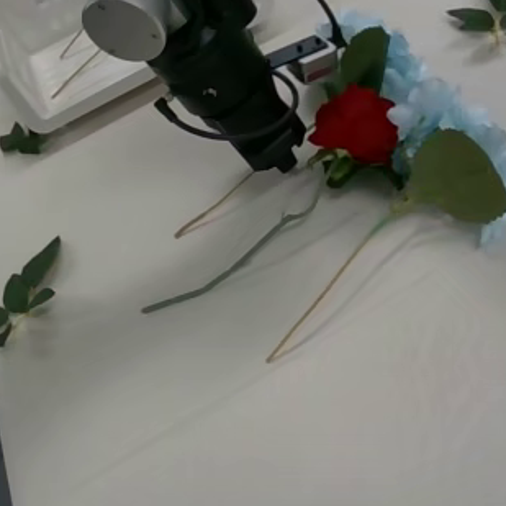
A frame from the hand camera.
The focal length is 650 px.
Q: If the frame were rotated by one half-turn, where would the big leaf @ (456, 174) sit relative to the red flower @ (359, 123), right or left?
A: left
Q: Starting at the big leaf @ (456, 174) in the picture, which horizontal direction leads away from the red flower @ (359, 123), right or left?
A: right
